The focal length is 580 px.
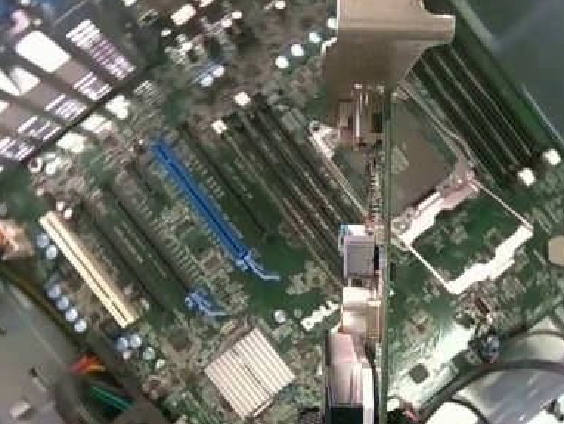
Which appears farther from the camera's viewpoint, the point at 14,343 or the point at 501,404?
the point at 501,404

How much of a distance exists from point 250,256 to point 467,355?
0.16 m

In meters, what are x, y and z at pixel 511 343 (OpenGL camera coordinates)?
(0.152, -0.087, -0.370)

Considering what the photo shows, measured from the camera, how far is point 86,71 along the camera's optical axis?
339 millimetres

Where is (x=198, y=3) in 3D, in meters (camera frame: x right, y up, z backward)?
(-0.051, 0.129, -0.374)

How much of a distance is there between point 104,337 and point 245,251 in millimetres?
107

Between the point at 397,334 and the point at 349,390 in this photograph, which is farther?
the point at 397,334

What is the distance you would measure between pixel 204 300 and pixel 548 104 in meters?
0.25

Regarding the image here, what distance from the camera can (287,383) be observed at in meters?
0.37

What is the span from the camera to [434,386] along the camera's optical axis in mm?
369

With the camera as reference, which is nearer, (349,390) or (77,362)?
(349,390)

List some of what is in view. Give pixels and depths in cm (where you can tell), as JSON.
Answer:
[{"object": "motherboard", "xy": [296, 277], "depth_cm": 37.6}, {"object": "gpu", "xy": [362, 333]}]

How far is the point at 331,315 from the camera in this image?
0.37 meters

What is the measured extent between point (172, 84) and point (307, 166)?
10.2 centimetres

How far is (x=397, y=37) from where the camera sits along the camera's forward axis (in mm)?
117

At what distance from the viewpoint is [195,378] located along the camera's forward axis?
37.6 centimetres

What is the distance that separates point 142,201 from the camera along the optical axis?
0.38 m

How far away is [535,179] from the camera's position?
369mm
